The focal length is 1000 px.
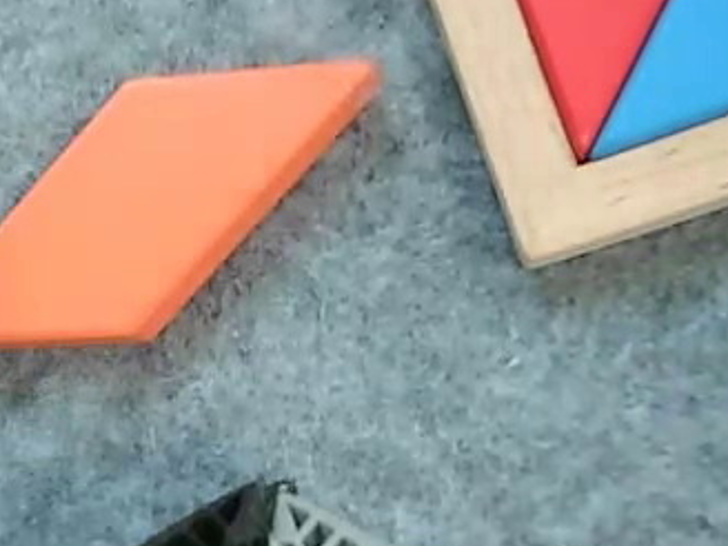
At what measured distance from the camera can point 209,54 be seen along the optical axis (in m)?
0.14

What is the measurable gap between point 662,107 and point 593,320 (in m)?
0.03

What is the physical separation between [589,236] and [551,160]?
1.0cm

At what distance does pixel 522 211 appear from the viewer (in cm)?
12.6

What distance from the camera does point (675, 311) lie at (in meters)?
0.13

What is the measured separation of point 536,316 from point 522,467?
0.065 feet

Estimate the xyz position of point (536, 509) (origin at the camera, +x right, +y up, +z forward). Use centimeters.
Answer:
(2.2, -3.0, 12.8)

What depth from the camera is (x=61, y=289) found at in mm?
131

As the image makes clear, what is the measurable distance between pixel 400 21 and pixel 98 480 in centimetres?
7.6

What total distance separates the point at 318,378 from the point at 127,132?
0.136 feet

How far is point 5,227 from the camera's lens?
134 mm

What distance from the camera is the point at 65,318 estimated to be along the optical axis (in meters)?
0.13

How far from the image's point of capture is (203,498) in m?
0.13

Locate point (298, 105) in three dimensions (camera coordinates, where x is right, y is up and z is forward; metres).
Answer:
(-0.009, 0.021, 0.131)

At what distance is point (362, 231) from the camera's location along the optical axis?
137mm

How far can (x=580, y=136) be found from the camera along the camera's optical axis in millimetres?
127

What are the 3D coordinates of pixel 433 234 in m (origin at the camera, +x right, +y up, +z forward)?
(0.009, 0.005, 0.136)

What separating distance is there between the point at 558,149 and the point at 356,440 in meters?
0.04
